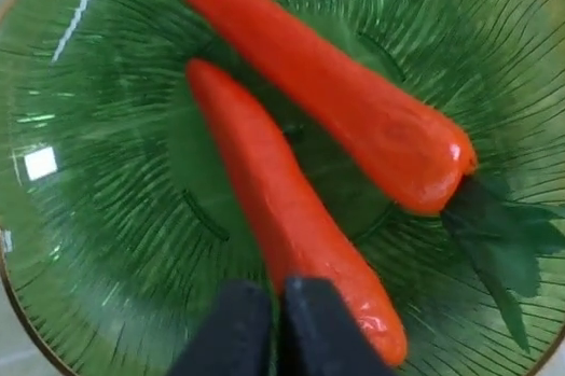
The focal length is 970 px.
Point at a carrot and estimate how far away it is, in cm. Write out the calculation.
Pixel: (307, 249)
Opposite edges: (255, 238), (318, 197)
Apparent span = sqrt((318 - 255)**2 + (238 - 197)**2) = 75 px
Real span ~ 2.9 cm
Distance from the camera = focal length * real span / apparent span = 970 * 2.9 / 75 = 37.5 cm
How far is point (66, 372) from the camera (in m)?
0.353
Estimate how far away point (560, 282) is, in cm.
35.5
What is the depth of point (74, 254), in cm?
38.4
